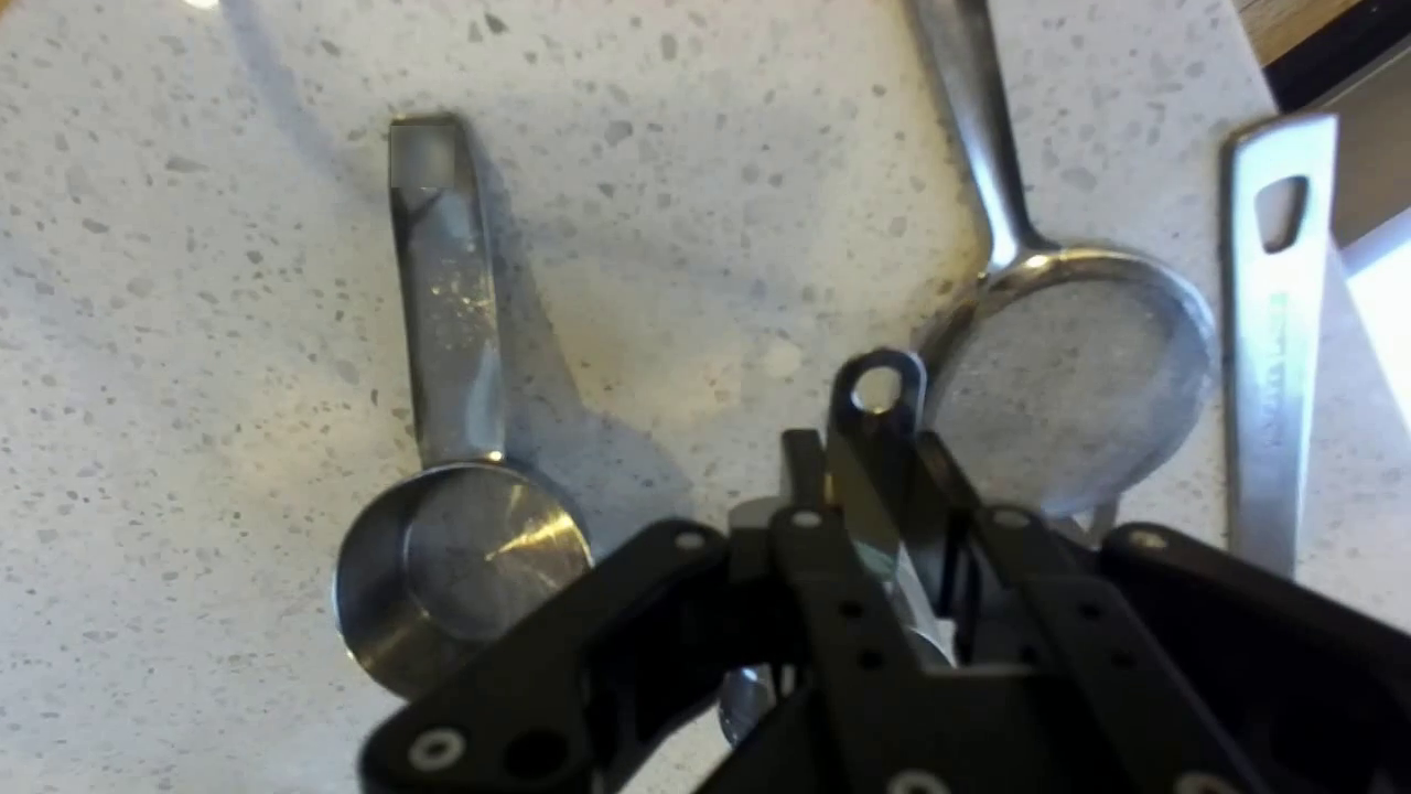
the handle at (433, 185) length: 7 cm
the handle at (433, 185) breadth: 2 cm
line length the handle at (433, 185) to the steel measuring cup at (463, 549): 9 cm
